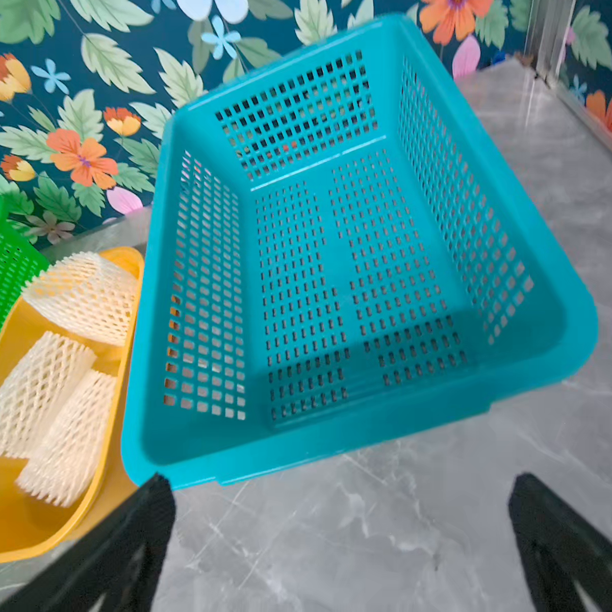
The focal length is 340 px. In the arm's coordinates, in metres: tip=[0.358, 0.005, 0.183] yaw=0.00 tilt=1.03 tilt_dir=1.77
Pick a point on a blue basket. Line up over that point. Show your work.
Blue basket: pixel (365, 294)
Where the gripper would land: (410, 508)
Error right in the picture ≈ -0.023 m
Error up in the picture ≈ 0.161 m
Picture right, in the arm's axes = (cos(yaw), sin(yaw)) = (cos(0.00), sin(0.00)) = (1.000, 0.000)
Picture up, in the arm's axes = (-sin(yaw), cos(yaw)) = (0.000, 1.000)
Move = error right × picture right + error up × picture up = -0.023 × (1.000, 0.000) + 0.161 × (0.000, 1.000) = (-0.023, 0.161) m
Target = tip + move = (0.358, 0.005) + (-0.023, 0.161) = (0.335, 0.166) m
Distance to move = √((-0.023)² + 0.161²) = 0.163 m
Lined up before the move (within 0.02 m)? 0.163 ≥ 0.02, so no
